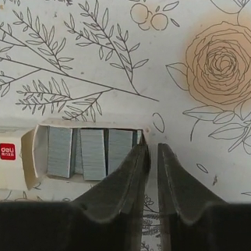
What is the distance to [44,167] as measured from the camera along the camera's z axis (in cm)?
16.6

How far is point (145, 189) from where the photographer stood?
16.6cm

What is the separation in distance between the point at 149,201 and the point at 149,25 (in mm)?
92

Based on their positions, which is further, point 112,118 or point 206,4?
point 112,118

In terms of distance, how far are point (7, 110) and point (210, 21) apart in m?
0.117

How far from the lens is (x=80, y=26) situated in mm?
153

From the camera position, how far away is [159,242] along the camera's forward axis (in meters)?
0.172

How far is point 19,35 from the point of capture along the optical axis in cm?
16.2

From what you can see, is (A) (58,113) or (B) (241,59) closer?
(B) (241,59)

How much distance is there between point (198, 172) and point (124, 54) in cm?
7.1

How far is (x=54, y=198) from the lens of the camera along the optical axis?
18.1 centimetres

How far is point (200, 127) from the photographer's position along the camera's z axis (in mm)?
151

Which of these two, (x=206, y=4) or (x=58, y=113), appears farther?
(x=58, y=113)

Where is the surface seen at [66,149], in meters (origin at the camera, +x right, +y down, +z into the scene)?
(-0.029, 0.012, 0.158)

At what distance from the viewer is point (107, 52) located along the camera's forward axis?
0.153 metres

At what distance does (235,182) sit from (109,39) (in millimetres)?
97

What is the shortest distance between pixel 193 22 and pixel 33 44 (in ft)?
0.270

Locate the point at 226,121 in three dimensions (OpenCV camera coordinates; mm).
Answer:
(50, -2, 147)

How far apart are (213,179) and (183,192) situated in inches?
2.96

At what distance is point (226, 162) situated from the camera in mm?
152

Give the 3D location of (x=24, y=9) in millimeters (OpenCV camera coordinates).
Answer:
(-51, -59, 158)
